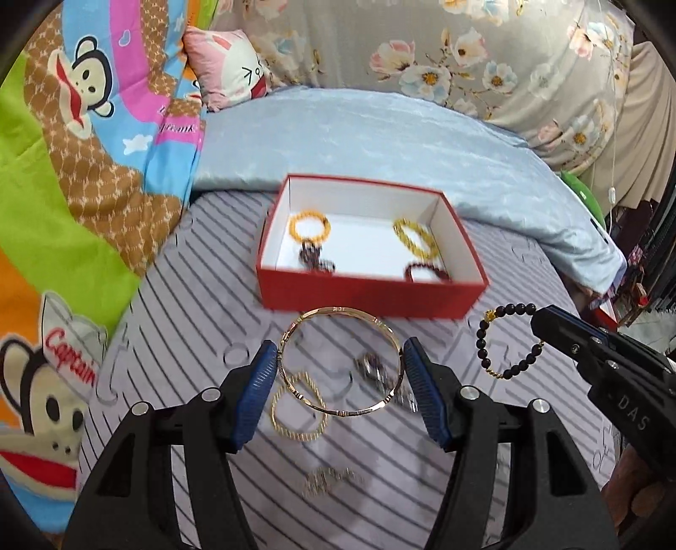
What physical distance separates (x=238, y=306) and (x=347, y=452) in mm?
181

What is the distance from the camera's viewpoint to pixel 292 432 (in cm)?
18.7

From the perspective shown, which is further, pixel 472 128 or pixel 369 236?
pixel 472 128

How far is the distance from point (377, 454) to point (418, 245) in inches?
10.88

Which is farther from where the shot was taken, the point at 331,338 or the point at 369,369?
the point at 331,338

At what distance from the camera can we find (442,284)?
0.228 metres

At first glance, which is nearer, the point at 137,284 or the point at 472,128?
the point at 137,284

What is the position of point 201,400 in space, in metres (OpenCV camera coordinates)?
(-0.044, 0.040, 0.068)

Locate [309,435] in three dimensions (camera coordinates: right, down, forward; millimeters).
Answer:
(-24, 135, 187)

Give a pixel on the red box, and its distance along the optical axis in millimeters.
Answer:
(368, 296), 244 millimeters

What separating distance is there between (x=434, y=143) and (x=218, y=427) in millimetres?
744

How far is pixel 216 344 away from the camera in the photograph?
230 millimetres

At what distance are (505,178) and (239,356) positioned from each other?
2.328 feet

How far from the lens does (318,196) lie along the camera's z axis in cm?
36.3

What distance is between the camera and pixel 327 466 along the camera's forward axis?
0.171 m

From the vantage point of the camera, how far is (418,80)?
841mm

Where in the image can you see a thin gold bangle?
[334,311]

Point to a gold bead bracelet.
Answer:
(299, 408)

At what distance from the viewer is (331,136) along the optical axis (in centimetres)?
52.9

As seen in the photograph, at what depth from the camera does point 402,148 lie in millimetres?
534

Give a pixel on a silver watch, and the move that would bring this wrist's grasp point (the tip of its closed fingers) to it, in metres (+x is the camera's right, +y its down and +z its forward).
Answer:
[380,375], offset (0.040, 0.058, 0.095)
